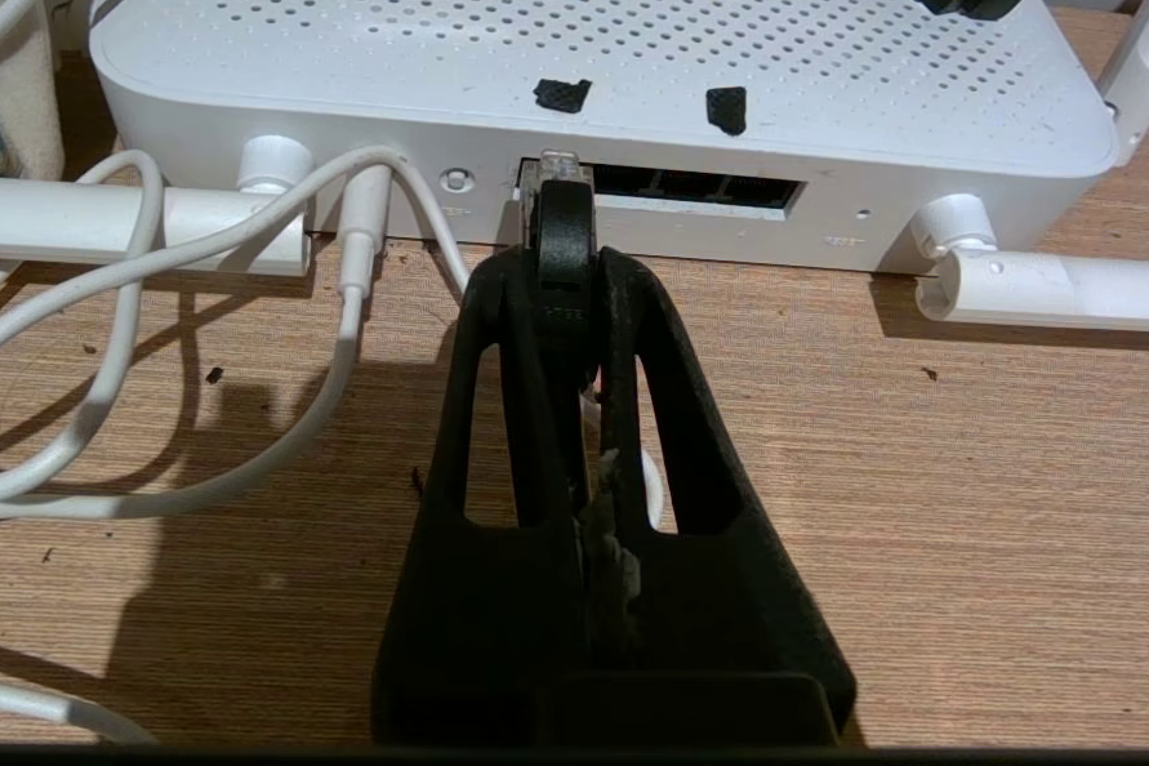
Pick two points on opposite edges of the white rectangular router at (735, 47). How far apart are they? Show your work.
True size ~ 19.9 cm
Edge pixels: (99, 2), (1086, 73)
Apparent size = sqrt((1086 - 99)**2 + (73 - 2)**2) = 990 px
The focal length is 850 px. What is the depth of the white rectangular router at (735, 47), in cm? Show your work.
Distance from the camera = focal length * true size / apparent size = 850 * 19.9 / 990 = 17.1 cm
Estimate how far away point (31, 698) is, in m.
0.11
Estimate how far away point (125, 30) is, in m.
0.15
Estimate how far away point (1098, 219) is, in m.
0.20
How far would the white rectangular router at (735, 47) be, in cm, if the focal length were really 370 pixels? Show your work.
Distance from the camera = focal length * true size / apparent size = 370 * 19.9 / 990 = 7.4 cm
